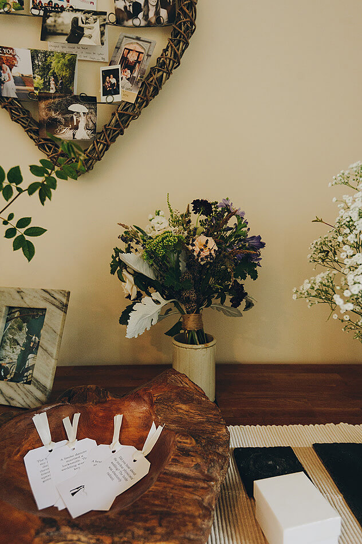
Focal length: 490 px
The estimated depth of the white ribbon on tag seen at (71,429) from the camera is 64.0 cm.
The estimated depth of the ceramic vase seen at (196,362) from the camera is 80.6 cm.
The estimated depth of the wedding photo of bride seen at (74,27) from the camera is 90.8 cm.
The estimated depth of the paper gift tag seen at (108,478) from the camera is 58.8 cm.
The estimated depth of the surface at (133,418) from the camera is 66.0 cm.
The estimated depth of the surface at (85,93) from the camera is 94.3 cm.
